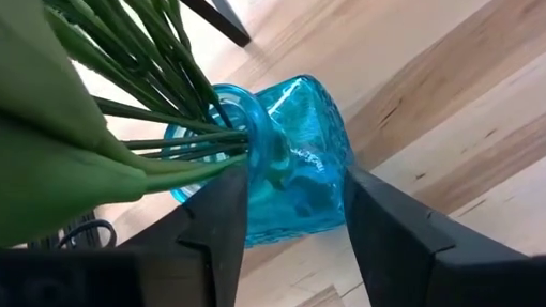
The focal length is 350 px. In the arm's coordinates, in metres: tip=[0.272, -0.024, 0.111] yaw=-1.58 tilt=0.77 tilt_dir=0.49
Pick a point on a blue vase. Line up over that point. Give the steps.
Blue vase: at (301, 156)
Spot straight below the gripper: (335, 194)
Offset right in the picture: about -0.011 m
Offset up in the picture: about 0.015 m
Picture right, in the arm's axes = (cos(yaw), sin(yaw)) = (cos(-1.58), sin(-1.58)) = (-0.009, -1.000)
Picture up, in the arm's axes = (-sin(yaw), cos(yaw)) = (1.000, -0.009)
Move = offset right * picture right + offset up * picture up = -0.011 * (-0.009, -1.000) + 0.015 * (1.000, -0.009) = (0.015, 0.011) m
Target = tip + move = (0.272, -0.024) + (0.015, 0.011) = (0.287, -0.013) m
Length of the move = sqrt(0.015^2 + 0.011^2) = 0.019 m
Lined up before moving (within 0.02 m)? 0.019 < 0.02, so yes
